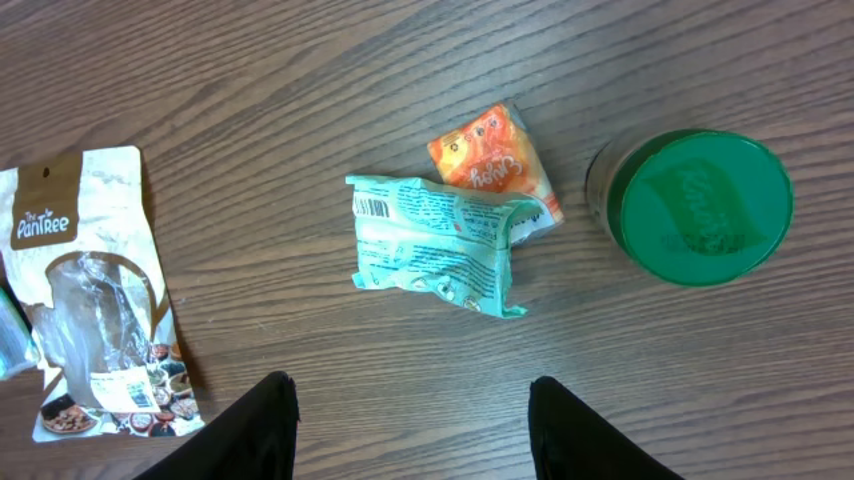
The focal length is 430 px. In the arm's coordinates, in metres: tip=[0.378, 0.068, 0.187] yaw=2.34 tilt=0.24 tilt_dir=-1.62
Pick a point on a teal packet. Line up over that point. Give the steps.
Teal packet: pixel (434, 243)
Where the gripper would land: (469, 233)
Gap right in the picture: about -0.020 m
Gap up in the picture: about -0.010 m
Picture right, in the arm's axes = (cos(yaw), sin(yaw)) = (cos(2.34), sin(2.34)) = (-0.696, 0.718)
Picture up, in the arm's axes = (-sin(yaw), cos(yaw)) = (-0.718, -0.696)
Move = gap right * picture right + gap up * picture up = -0.020 * (-0.696, 0.718) + (-0.010) * (-0.718, -0.696) = (0.021, -0.007) m
Goal = tip + move = (0.378, 0.068) + (0.021, -0.007) = (0.399, 0.061) m
Distance to move = sqrt(0.021^2 + (-0.007)^2) = 0.022 m
Already lined up (within 0.02 m)? 0.022 >= 0.02, so no
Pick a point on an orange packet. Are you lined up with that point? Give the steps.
Orange packet: pixel (487, 159)
Where the gripper would land: (469, 233)
Gap right in the picture: about 0.009 m
Gap up in the picture: about 0.039 m
Picture right, in the arm's axes = (cos(yaw), sin(yaw)) = (cos(2.34), sin(2.34)) = (-0.696, 0.718)
Picture up, in the arm's axes = (-sin(yaw), cos(yaw)) = (-0.718, -0.696)
Move = gap right * picture right + gap up * picture up = 0.009 * (-0.696, 0.718) + 0.039 * (-0.718, -0.696) = (-0.034, -0.021) m
Goal = tip + move = (0.378, 0.068) + (-0.034, -0.021) = (0.344, 0.047) m
Distance to move = sqrt((-0.034)^2 + (-0.021)^2) = 0.040 m
Lined up (within 0.02 m)? 0.040 >= 0.02, so no
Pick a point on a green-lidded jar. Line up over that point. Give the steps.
Green-lidded jar: pixel (691, 204)
Where the gripper would land: (469, 233)
Gap right in the picture: about 0.094 m
Gap up in the picture: about 0.026 m
Picture right, in the arm's axes = (cos(yaw), sin(yaw)) = (cos(2.34), sin(2.34)) = (-0.696, 0.718)
Picture up, in the arm's axes = (-sin(yaw), cos(yaw)) = (-0.718, -0.696)
Move = gap right * picture right + gap up * picture up = 0.094 * (-0.696, 0.718) + 0.026 * (-0.718, -0.696) = (-0.084, 0.049) m
Goal = tip + move = (0.378, 0.068) + (-0.084, 0.049) = (0.294, 0.117) m
Distance to move = sqrt((-0.084)^2 + 0.049^2) = 0.097 m
Already lined up (within 0.02 m)? 0.097 >= 0.02, so no
